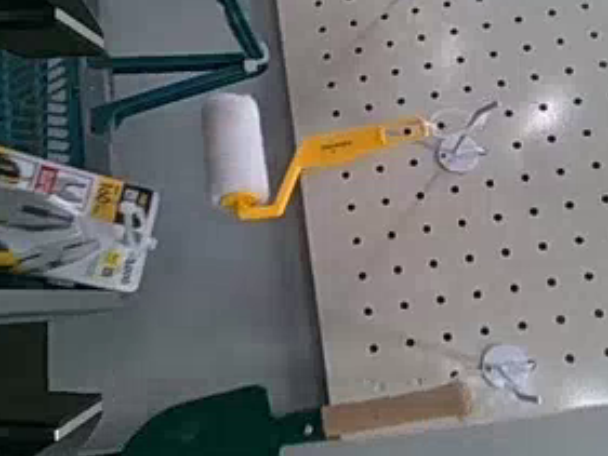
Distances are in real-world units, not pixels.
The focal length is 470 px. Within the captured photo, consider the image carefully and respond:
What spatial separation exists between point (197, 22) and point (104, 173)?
0.844ft

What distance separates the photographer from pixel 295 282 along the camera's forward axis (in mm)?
415

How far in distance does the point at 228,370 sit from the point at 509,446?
237mm

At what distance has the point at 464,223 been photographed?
1.235 feet

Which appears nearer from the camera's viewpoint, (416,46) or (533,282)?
(533,282)

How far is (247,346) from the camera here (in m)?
0.411

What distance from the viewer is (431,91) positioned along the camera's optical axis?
0.402 meters

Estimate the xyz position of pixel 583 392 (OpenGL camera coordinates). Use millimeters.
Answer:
(207, -123, -335)

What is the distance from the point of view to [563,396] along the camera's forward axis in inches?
13.23

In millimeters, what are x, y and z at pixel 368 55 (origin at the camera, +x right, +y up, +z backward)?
(59, 157, -419)

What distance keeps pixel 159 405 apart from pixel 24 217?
213mm

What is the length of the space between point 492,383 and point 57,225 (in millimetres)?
318

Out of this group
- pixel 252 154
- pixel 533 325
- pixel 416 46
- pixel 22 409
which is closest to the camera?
pixel 22 409

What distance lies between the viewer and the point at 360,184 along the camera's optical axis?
39.5 centimetres

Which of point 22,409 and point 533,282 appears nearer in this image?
point 22,409

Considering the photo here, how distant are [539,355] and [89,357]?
0.383 m

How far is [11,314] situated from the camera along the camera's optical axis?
21.8 cm

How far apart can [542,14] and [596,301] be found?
25.4 centimetres

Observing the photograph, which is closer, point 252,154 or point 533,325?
point 252,154

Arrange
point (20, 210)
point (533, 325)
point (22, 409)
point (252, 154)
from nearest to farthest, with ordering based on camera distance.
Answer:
point (22, 409) → point (20, 210) → point (252, 154) → point (533, 325)

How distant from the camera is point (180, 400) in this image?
1.338 feet

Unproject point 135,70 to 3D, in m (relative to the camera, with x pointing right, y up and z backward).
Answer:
(-0.115, 0.109, -0.327)

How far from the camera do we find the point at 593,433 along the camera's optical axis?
0.351m
